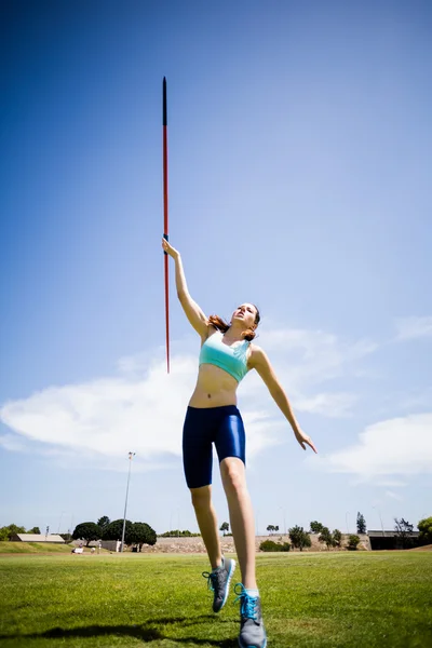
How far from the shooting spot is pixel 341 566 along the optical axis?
944 centimetres

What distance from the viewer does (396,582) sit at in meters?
5.37

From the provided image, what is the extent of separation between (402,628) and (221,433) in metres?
1.80

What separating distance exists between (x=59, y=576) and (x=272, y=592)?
13.5 feet

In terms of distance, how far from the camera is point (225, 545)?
77.2m

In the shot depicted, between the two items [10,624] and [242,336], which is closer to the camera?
[10,624]

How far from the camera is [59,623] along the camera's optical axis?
303 centimetres

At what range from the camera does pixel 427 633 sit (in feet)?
8.50

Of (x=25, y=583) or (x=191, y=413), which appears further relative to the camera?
(x=25, y=583)

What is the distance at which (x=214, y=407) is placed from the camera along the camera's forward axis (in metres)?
3.76

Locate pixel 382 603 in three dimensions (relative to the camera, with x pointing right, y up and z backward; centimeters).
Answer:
(149, -250, -373)

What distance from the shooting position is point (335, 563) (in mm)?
11211

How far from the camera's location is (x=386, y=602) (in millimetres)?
3785

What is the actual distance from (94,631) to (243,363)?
2329 mm

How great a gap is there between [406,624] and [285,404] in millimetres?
1879

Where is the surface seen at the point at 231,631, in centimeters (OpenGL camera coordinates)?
(11, -216, -293)

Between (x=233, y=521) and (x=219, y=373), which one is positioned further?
(x=219, y=373)

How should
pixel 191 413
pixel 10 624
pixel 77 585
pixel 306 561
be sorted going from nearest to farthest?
pixel 10 624 < pixel 191 413 < pixel 77 585 < pixel 306 561

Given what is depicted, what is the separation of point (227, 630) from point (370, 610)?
1.29m

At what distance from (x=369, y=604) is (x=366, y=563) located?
8.26 m

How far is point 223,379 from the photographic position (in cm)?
385

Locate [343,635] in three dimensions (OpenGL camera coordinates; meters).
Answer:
(0.81, -1.98, -2.65)

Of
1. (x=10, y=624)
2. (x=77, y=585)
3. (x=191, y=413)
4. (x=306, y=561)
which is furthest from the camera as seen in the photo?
(x=306, y=561)
